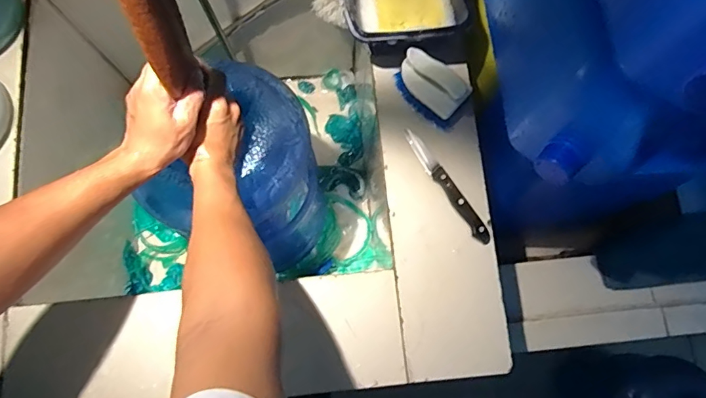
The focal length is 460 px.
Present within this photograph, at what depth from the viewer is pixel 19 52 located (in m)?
0.666

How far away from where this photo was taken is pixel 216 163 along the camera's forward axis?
516 mm

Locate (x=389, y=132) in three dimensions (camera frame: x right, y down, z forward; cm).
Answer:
(5.0, -9.2, 62.9)

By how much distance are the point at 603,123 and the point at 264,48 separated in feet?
2.655

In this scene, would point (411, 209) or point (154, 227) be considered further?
point (154, 227)

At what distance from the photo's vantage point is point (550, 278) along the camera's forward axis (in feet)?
2.490

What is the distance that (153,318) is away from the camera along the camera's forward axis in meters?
0.572

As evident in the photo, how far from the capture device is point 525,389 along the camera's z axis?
1320 millimetres

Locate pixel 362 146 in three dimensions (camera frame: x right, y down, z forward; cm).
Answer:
(2.1, -11.5, 99.9)

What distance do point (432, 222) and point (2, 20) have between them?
0.641 m

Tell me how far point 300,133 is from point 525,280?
442mm

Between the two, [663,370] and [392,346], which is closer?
[392,346]

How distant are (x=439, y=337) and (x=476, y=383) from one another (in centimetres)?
97.9

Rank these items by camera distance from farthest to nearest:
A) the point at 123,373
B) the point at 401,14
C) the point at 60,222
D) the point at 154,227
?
the point at 154,227 → the point at 401,14 → the point at 123,373 → the point at 60,222

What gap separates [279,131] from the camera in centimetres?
61.3

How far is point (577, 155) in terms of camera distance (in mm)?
436

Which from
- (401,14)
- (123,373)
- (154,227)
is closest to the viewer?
(123,373)

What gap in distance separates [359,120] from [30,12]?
1.999 ft

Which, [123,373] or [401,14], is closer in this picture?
[123,373]

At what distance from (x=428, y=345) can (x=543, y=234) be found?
48.9 centimetres

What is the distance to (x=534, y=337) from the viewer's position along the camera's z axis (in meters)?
0.716

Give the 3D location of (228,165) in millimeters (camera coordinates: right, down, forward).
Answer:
(-143, -39, 523)

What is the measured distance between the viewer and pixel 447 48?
64.5 cm
